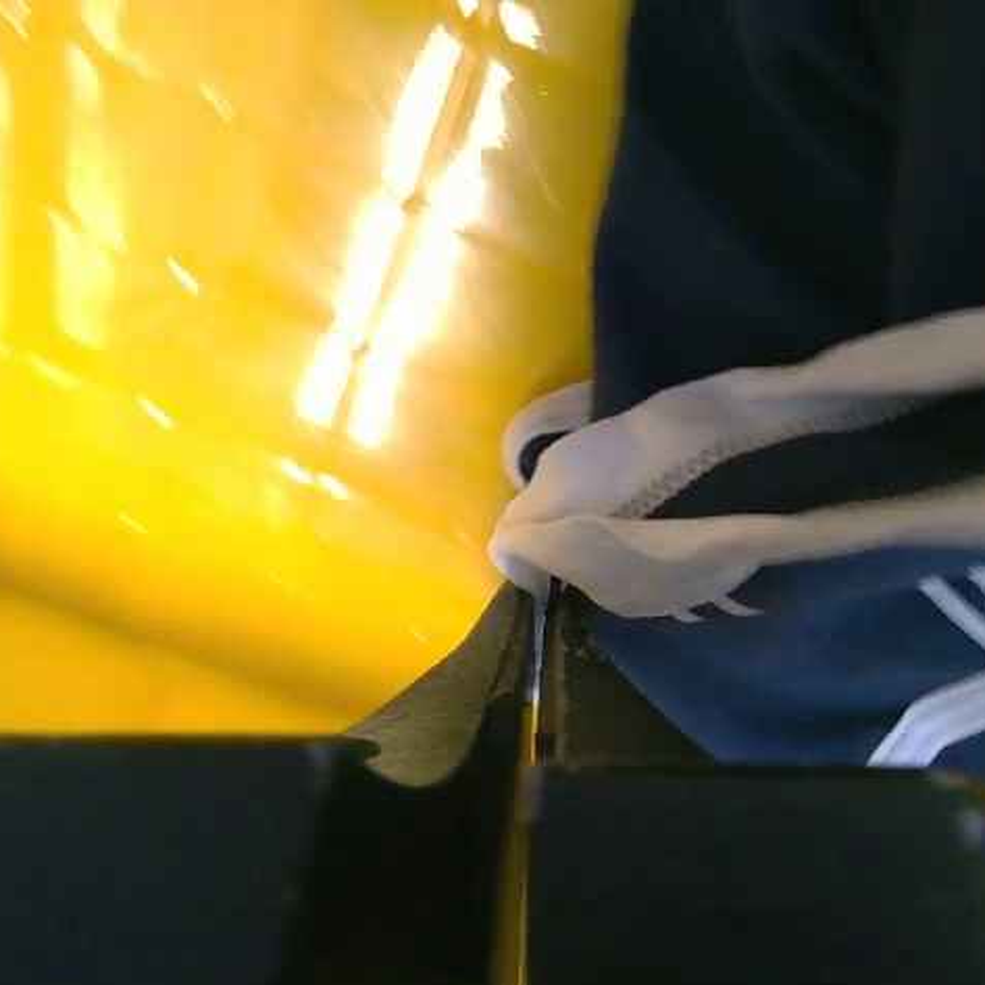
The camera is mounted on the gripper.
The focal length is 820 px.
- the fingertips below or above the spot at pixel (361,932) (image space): above
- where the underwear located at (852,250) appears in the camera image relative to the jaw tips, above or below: above
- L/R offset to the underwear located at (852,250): right 4 centimetres
